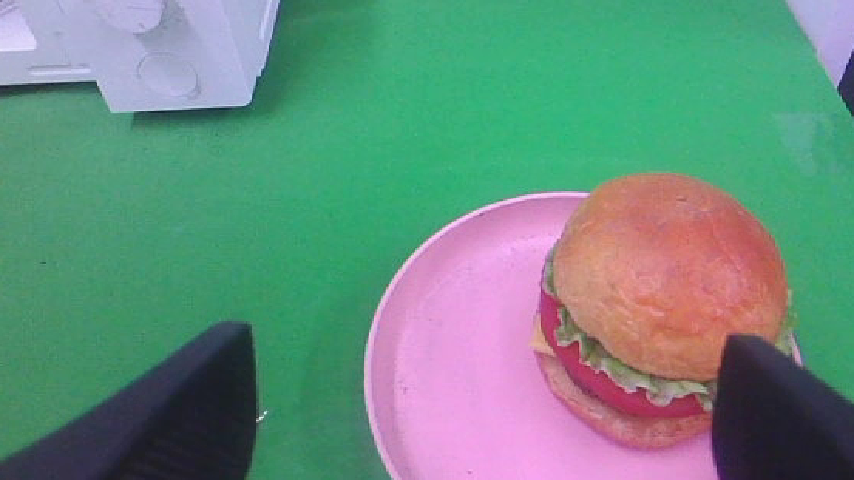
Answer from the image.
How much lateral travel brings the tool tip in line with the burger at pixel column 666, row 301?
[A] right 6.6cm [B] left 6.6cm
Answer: [A] right 6.6cm
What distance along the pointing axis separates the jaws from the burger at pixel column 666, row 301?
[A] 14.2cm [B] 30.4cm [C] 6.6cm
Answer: [A] 14.2cm
